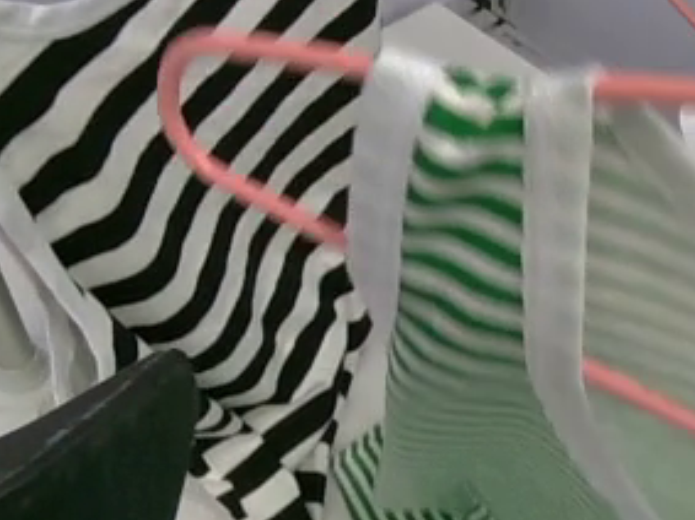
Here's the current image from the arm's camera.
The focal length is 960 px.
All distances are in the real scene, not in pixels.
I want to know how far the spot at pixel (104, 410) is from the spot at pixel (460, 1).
approximately 35.4 in
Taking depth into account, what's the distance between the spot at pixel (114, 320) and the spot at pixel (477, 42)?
approximately 22.5 in
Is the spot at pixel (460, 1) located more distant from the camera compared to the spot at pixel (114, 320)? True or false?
true
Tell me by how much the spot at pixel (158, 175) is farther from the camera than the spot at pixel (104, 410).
approximately 11.7 in
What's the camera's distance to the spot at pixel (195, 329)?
approximately 19.1 in
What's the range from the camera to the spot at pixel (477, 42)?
approximately 35.3 in
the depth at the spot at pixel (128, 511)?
approximately 4.9 in
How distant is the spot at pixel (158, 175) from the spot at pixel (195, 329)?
approximately 3.8 in
